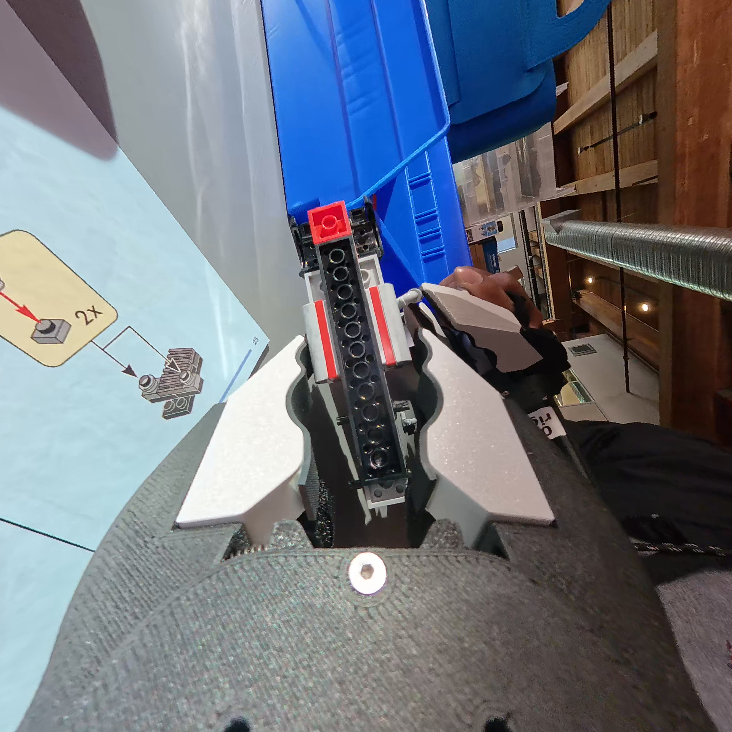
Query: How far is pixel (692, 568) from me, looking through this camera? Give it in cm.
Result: The distance between the lens and pixel (692, 568) is 26.0cm.
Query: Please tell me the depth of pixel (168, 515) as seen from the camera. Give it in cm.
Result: Pixel (168, 515) is at a depth of 6.3cm.
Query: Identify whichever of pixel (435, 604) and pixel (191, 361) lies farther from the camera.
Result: Given pixel (435, 604) and pixel (191, 361), the farther one from the lens is pixel (191, 361).
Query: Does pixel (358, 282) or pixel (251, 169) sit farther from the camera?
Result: Ranking pixel (358, 282) and pixel (251, 169) by depth, the farther comes out as pixel (251, 169).
